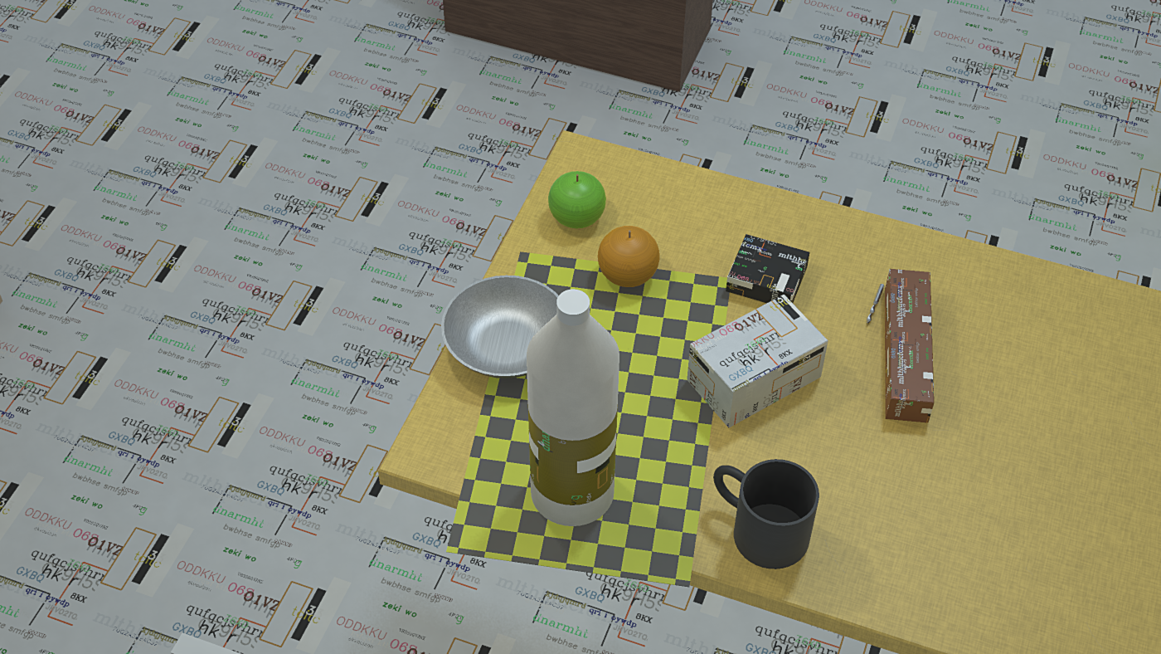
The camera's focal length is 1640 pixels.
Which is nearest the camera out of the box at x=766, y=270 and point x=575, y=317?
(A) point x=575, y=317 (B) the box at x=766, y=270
A
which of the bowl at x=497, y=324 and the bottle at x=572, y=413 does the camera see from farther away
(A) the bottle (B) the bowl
B
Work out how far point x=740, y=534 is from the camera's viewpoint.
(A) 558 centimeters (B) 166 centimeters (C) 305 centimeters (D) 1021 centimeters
B
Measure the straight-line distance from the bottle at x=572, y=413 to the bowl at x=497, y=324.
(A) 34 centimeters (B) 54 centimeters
A
